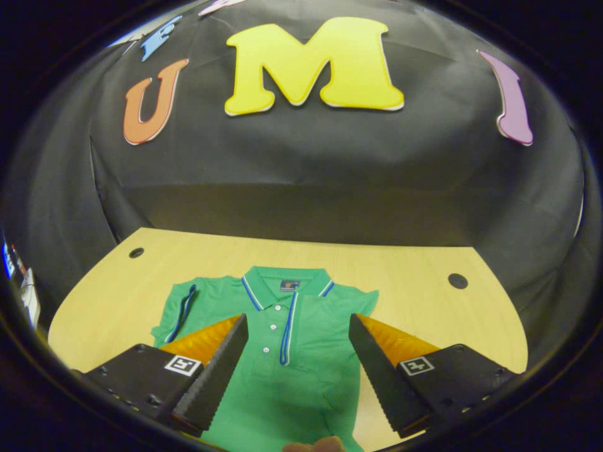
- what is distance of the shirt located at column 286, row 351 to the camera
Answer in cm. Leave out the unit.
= 23.1
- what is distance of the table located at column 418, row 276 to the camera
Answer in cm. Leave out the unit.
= 36.8
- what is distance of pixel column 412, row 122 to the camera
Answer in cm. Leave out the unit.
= 27.2
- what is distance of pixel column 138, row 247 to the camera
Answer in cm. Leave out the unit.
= 46.9
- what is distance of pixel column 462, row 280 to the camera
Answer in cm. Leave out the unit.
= 33.5
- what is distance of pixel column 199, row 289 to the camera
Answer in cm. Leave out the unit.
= 34.5
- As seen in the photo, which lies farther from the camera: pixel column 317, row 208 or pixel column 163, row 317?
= pixel column 317, row 208
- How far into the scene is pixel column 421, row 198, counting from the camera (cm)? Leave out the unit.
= 35.8
